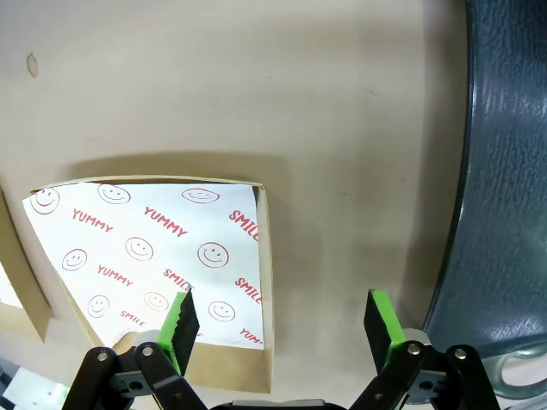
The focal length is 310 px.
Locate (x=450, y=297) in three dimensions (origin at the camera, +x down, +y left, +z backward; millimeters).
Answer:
(55, -107, -161)

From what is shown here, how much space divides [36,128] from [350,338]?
243mm

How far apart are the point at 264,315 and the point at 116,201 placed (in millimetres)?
111

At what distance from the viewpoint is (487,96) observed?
11.3cm

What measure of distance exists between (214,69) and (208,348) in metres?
0.181

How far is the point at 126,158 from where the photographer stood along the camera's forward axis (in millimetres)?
152

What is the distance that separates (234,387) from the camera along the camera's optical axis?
183 millimetres

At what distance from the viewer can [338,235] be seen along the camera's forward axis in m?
0.157

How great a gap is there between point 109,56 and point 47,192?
77 millimetres

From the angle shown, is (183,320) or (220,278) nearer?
(183,320)

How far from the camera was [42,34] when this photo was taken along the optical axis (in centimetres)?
12.5

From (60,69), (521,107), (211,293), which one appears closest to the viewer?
(521,107)

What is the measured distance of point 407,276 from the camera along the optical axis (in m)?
0.164

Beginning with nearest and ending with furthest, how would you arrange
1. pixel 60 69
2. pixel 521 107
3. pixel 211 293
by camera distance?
pixel 521 107, pixel 60 69, pixel 211 293

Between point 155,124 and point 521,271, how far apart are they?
230 millimetres

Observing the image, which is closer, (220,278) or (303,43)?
(303,43)

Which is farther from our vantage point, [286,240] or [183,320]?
[286,240]

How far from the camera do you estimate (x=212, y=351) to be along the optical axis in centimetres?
20.2

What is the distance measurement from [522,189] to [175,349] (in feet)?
0.594

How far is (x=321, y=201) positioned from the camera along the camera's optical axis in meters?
0.151

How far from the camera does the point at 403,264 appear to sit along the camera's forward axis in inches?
6.33

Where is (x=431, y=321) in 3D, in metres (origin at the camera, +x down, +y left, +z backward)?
(0.074, -0.100, -0.171)

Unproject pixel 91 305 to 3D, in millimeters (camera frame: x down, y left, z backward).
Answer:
(66, 121, -174)
